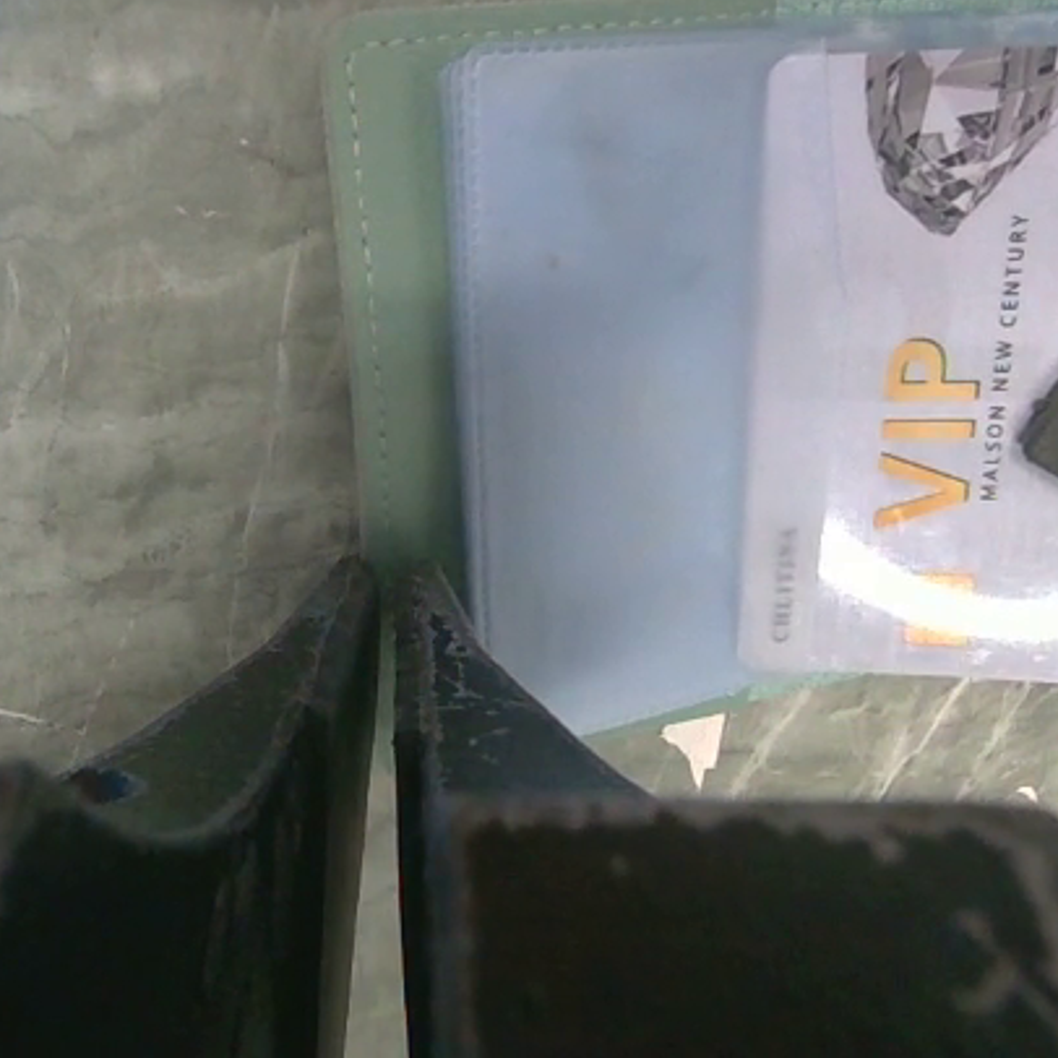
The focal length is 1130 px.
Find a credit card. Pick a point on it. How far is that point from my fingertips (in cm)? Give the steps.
Where the fingertips would meet: pixel (385, 577), depth: about 14.9 cm
Credit card: pixel (947, 332), depth: about 14.5 cm
Ahead = object depth - fingertip depth = 14.5 - 14.9 = -0.4 cm
Right of the fingertips: about 7.3 cm
Down from the fingertips: about -3.2 cm
Total distance = sqrt(ahead^2 + right^2 + down^2) = sqrt((-0.4)^2 + 7.3^2 + (-3.2)^2) = 8.0 cm
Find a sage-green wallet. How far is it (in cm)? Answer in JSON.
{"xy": [400, 254], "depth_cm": 13.8}
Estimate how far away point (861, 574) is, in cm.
15.9
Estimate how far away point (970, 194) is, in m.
0.138
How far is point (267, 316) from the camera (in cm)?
13.7
